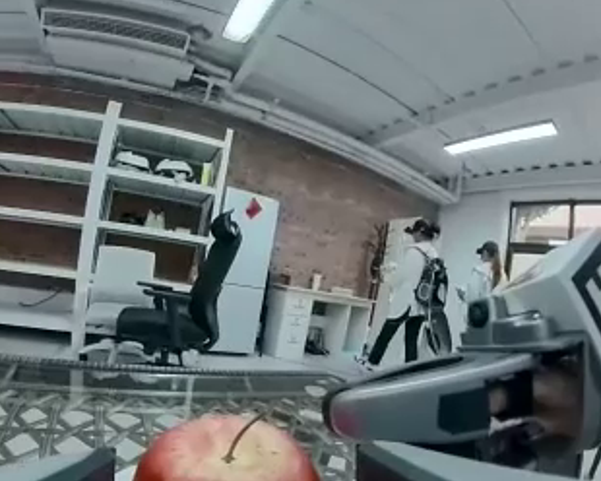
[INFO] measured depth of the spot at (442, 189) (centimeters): 464
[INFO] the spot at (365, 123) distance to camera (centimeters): 388
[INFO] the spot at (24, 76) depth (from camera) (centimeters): 217
